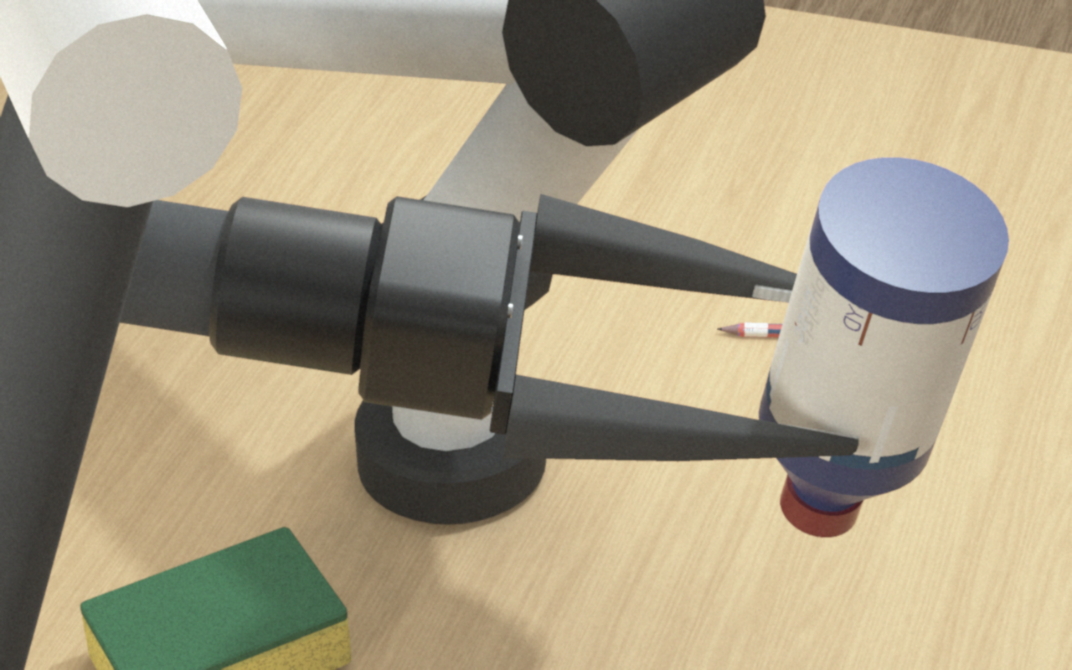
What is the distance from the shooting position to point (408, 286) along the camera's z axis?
2.622ft

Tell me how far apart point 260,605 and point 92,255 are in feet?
1.506

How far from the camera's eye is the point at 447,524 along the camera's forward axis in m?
1.184

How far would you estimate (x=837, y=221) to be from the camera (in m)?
0.780

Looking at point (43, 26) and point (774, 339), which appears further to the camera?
point (774, 339)

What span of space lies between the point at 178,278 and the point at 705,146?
0.693 meters

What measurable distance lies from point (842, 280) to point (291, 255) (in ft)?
0.612

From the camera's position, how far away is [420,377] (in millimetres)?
815

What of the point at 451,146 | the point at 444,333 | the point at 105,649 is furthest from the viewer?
the point at 451,146

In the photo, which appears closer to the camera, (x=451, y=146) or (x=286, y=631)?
(x=286, y=631)

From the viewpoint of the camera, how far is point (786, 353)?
2.686 feet

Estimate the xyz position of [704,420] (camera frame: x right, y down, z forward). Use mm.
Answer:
(57, 29, 802)

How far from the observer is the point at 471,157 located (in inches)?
41.35

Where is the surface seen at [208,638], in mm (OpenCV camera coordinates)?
(-149, 138, 1076)

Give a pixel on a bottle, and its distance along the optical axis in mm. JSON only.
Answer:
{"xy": [879, 329], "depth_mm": 777}

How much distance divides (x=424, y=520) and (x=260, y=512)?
0.085 meters

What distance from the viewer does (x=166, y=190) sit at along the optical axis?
25.35 inches

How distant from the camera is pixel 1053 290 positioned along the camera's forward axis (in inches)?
52.47
